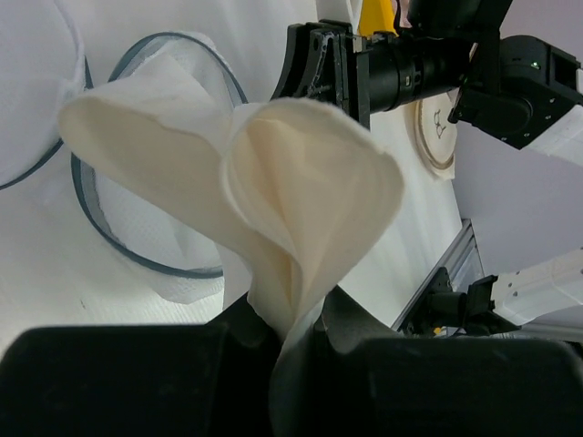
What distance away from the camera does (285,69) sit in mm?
291

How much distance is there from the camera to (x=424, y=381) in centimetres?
3.1

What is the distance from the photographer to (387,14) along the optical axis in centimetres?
52.5

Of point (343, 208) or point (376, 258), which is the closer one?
point (343, 208)

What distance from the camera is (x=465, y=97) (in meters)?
0.280

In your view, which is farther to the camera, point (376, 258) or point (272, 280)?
point (376, 258)

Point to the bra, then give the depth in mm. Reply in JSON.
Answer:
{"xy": [301, 209], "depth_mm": 81}

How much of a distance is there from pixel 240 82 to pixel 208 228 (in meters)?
0.339

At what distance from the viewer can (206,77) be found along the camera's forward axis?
35.4 cm

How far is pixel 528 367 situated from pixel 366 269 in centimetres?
51.3

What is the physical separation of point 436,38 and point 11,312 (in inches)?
14.28

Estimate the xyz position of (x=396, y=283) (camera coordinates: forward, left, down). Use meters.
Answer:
(0.596, -0.169, 0.108)

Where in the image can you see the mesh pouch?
[150, 241]

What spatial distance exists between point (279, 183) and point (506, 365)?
0.195 feet

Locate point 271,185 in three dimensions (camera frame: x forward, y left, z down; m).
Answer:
(0.082, 0.006, -0.008)

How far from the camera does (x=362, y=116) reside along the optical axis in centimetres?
27.2

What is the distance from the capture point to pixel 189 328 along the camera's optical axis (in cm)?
3.5

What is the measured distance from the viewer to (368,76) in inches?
10.33

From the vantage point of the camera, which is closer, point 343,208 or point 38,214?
point 343,208
